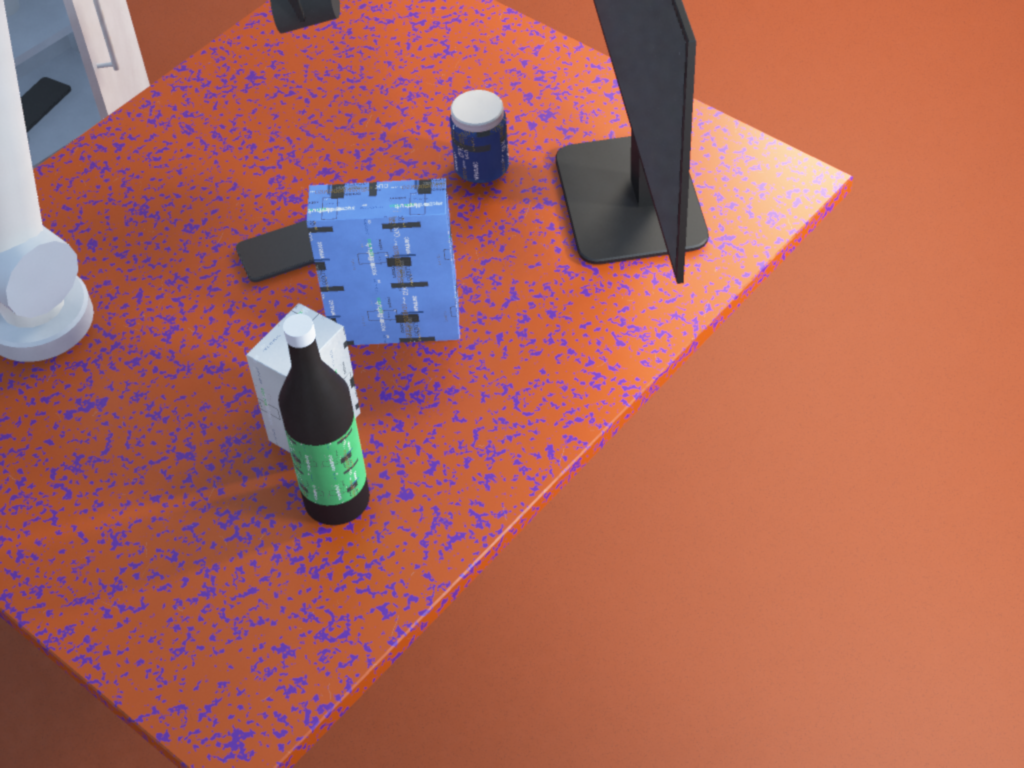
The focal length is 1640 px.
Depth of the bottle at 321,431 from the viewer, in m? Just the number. 1.72
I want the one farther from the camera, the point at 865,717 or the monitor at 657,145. point at 865,717
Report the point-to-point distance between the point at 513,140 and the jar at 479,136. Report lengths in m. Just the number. 0.13
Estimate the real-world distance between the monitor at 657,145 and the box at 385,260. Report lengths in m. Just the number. 0.34
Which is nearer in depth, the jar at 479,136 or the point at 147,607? point at 147,607
